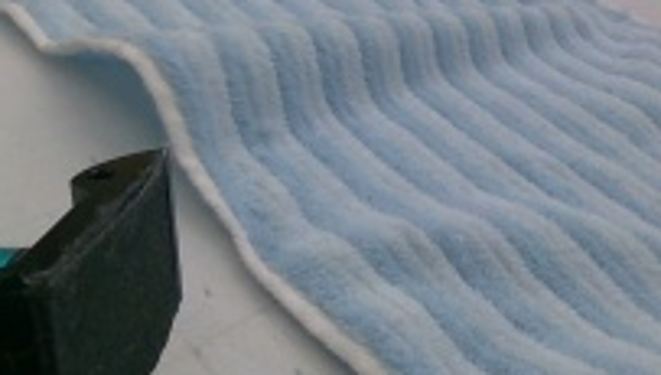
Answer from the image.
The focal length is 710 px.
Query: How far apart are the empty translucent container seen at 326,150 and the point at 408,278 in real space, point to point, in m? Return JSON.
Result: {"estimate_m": null}
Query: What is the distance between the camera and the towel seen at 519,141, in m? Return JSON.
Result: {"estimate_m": 0.255}
